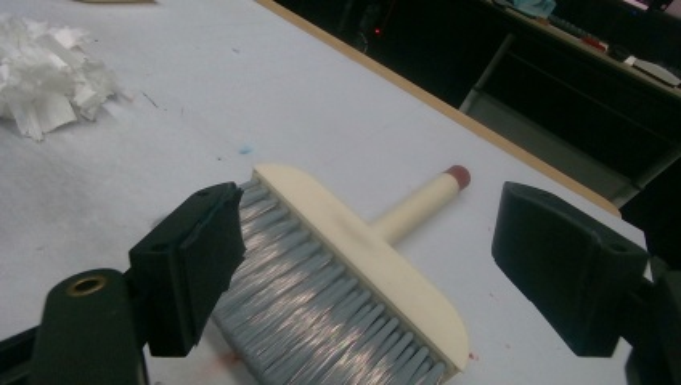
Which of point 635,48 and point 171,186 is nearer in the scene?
point 171,186

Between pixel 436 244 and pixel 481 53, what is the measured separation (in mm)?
1559

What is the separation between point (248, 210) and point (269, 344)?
7.6 centimetres

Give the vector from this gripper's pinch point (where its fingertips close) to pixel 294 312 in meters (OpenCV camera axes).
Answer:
(-0.030, 0.050, 0.051)

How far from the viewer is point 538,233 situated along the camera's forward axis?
0.08m

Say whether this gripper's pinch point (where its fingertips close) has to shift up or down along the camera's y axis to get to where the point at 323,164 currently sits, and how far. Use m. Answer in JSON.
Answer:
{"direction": "up", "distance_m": 0.029}

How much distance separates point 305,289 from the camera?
17.4 cm

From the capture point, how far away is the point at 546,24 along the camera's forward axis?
3.537 ft

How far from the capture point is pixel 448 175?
11.90 inches

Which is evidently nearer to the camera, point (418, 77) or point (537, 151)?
point (537, 151)

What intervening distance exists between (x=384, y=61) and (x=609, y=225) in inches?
70.02

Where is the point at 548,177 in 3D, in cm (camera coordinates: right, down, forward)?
(25.7, -1.8, 42.8)

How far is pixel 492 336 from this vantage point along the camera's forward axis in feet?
0.69

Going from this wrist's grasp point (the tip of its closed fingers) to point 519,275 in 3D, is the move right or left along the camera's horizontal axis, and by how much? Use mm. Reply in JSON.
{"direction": "right", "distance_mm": 36}

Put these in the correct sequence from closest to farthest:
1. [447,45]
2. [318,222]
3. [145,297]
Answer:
1. [145,297]
2. [318,222]
3. [447,45]

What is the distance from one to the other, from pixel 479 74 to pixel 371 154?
1489 millimetres

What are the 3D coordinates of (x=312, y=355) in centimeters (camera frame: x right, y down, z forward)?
(-1.2, 7.1, 15.2)

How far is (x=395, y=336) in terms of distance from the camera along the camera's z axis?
170mm

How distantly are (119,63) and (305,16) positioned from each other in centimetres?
150.8

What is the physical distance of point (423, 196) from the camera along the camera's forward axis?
27.8 cm

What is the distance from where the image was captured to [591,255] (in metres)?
0.07

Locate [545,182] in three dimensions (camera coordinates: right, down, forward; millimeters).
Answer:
(235, -12, 397)

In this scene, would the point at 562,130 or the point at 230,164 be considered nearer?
the point at 230,164

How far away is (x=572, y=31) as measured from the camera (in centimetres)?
116.6

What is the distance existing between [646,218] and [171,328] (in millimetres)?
1909

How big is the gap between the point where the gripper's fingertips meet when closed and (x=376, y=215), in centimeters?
14.6

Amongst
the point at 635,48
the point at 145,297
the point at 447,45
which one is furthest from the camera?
the point at 447,45
